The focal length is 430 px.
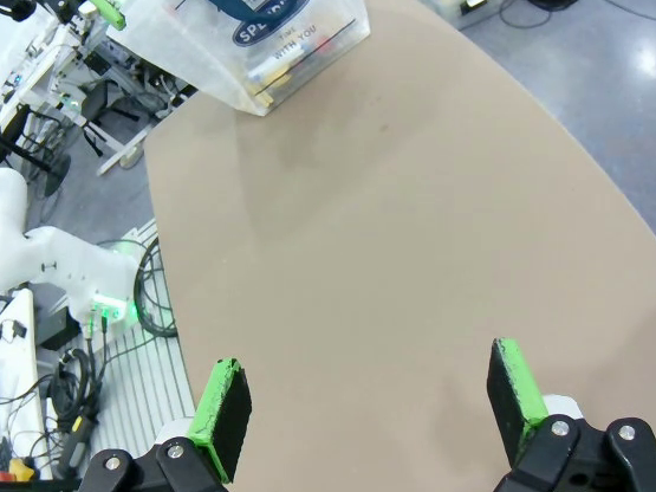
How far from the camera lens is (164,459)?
81 millimetres

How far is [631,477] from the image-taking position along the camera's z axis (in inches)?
2.36

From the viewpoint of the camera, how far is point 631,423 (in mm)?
72

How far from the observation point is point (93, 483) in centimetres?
7.1

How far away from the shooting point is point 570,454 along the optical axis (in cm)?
7.0
